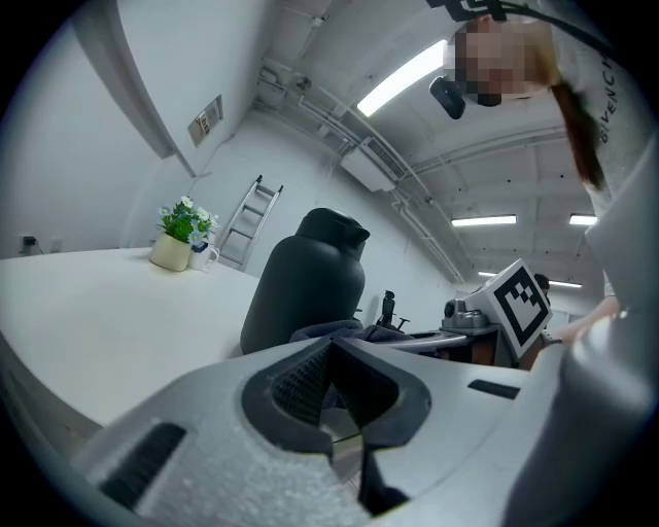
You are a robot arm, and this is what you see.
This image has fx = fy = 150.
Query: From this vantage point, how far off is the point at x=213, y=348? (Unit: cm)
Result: 16.0 centimetres
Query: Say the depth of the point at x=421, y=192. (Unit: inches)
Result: 119.4 inches
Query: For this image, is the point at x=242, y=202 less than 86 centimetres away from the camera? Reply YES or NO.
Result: NO
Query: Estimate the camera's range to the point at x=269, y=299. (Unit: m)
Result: 0.157 metres
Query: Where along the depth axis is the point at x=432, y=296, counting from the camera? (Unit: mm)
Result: 4790 millimetres
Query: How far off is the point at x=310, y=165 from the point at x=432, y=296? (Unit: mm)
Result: 5394 millimetres
